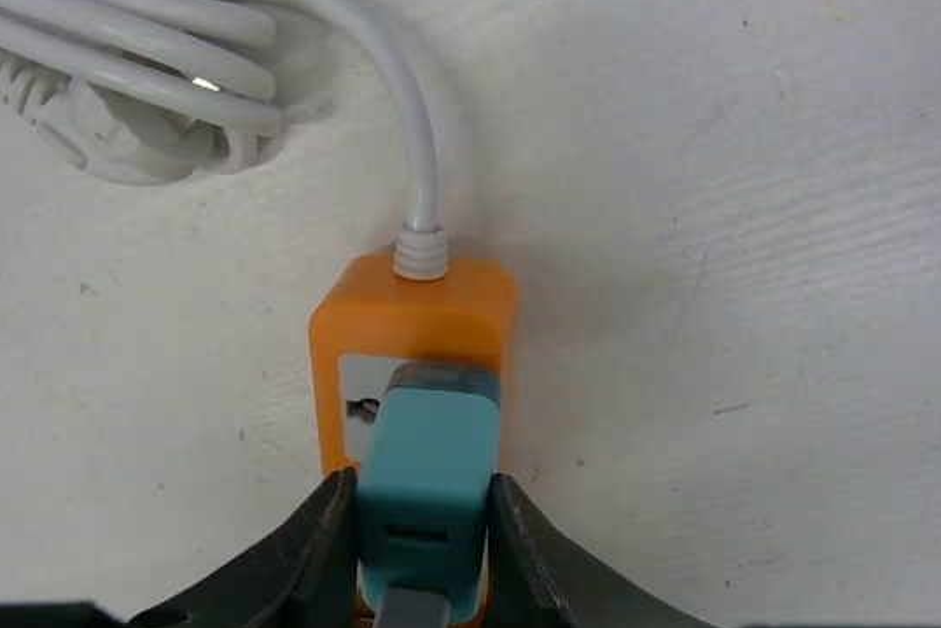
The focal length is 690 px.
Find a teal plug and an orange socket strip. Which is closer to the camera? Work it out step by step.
Teal plug: at (429, 464), depth ≈ 14.0 cm
Orange socket strip: at (453, 319), depth ≈ 16.1 cm
Compare the depths: 14.0 < 16.1
Answer: teal plug
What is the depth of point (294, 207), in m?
0.199
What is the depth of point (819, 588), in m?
0.226
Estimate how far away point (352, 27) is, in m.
0.165
